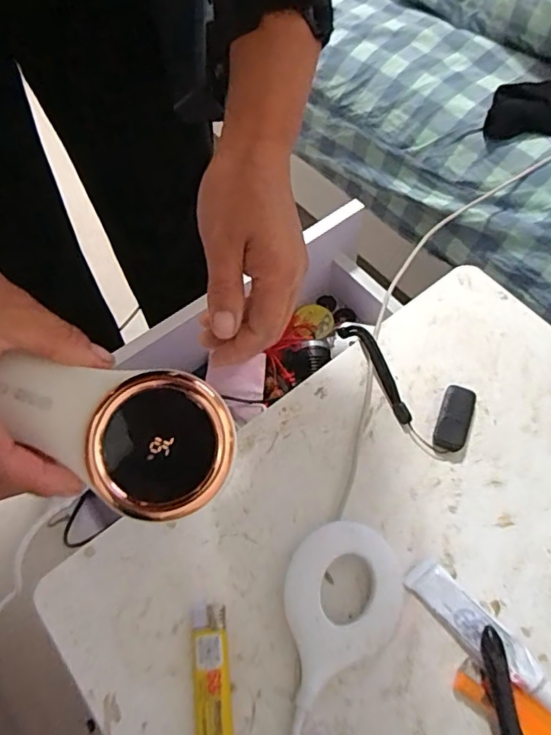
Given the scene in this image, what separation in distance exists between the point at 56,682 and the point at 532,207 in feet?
2.821

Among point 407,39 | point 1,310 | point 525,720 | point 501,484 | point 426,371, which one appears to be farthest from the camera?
point 407,39

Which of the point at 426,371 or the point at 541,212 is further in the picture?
the point at 541,212

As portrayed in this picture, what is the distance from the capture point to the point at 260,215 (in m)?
0.291

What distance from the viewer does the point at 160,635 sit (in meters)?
0.373

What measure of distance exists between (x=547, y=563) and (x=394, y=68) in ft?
1.837

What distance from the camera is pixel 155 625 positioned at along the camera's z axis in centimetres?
37.6

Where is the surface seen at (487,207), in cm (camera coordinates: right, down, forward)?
(22.5, -17.0, 58.7)

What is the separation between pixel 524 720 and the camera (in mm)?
349

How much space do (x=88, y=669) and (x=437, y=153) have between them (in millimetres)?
594

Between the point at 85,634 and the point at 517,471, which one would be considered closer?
the point at 85,634

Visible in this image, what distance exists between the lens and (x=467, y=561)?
0.402 m

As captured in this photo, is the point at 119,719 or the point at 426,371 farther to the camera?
the point at 426,371

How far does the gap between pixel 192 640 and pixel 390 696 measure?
135 mm

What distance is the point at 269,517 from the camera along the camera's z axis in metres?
0.412

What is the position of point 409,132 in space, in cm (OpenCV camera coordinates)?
(15.4, -27.1, 63.4)

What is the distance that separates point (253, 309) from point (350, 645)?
8.94 inches

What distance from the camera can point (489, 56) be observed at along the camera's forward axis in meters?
0.655

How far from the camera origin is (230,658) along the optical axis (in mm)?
369

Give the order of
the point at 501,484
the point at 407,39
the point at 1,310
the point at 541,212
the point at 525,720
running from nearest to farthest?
the point at 1,310
the point at 525,720
the point at 501,484
the point at 541,212
the point at 407,39

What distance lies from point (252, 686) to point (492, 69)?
0.685 m

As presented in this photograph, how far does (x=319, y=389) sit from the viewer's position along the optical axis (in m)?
0.462

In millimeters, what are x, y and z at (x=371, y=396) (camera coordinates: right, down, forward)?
(80, 24, 462)
